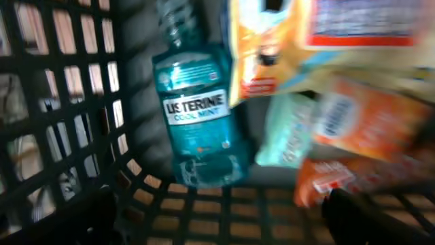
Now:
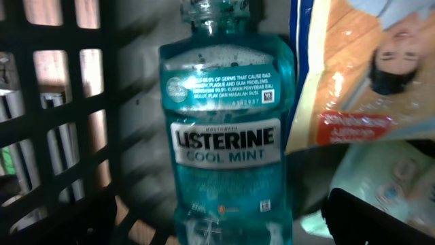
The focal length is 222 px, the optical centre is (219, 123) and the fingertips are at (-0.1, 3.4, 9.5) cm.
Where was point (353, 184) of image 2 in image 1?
[279, 127]
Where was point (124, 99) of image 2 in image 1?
[131, 93]
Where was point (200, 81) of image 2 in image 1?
[176, 72]
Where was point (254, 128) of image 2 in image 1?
[209, 96]
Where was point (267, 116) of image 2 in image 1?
[216, 88]
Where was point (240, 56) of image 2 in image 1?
[194, 56]
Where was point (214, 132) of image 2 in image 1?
[187, 100]
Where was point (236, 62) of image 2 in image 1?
[193, 60]
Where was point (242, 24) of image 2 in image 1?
[194, 39]
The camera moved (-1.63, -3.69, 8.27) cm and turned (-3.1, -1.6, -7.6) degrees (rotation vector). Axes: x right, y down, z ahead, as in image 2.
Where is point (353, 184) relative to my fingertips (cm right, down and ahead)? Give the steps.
In image 1: (279, 127)
Lens distortion: small
With the camera's turn undone = (279, 127) rotated by (3.1, 1.6, 7.6) degrees = (285, 123)
Parallax in x = 285 - 353 = -68 px
Pixels from centre = 285 - 219 = 66 px
Depth = (focal length * move right - pixels from centre * move ahead) / parallax = (222 * (-1.63) - 66 * 8.27) / (-68) = (-361.86 - 545.82) / (-68) = -907.68 / (-68) = 13.3 cm
Right of the camera = (x - centre x) * depth / focal length = (353 - 219) * 13.3 / 222 = 8.0 cm
Down from the camera = (y - centre y) * depth / focal length = (184 - 123) * 13.3 / 222 = 3.7 cm
From the fingertips = (right, down, depth) - fingertips = (8.0, 3.7, 13.3) - (-0.1, 3.4, 9.5) = (8.1, 0.3, 3.8) cm
Between the fingers? no
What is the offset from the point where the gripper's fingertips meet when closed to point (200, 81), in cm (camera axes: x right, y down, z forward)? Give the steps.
In image 1: (176, 72)
Lens distortion: small
With the camera's turn undone = (176, 72) rotated by (3.1, 1.6, 7.6) degrees = (190, 55)
Parallax in y = 55 - 81 = -26 px
Pixels from centre = 55 - 123 = -68 px
Depth = (focal length * move down - pixels from centre * move ahead) / parallax = (222 * (-3.69) - (-68) * 8.27) / (-26) = (-819.18 - (-562.36)) / (-26) = -256.82 / (-26) = 9.9 cm
Right of the camera = (x - centre x) * depth / focal length = (200 - 219) * 9.9 / 222 = -0.8 cm
Down from the camera = (y - centre y) * depth / focal length = (81 - 123) * 9.9 / 222 = -1.9 cm
From the fingertips = (right, down, depth) - fingertips = (-0.8, -1.9, 9.9) - (-0.1, 3.4, 9.5) = (-0.7, -5.3, 0.4) cm
Between the fingers? no
